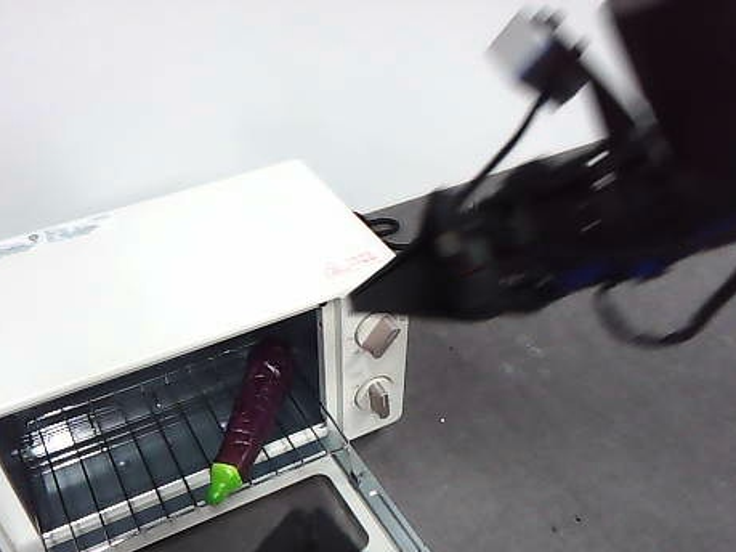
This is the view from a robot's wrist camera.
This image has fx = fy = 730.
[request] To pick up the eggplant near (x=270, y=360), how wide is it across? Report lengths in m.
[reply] 0.037 metres.
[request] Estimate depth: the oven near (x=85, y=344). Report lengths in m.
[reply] 0.516 metres.
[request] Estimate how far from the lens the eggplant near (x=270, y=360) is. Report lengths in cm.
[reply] 61.2 centimetres.
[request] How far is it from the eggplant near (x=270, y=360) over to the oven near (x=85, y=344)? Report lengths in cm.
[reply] 15.8 centimetres.
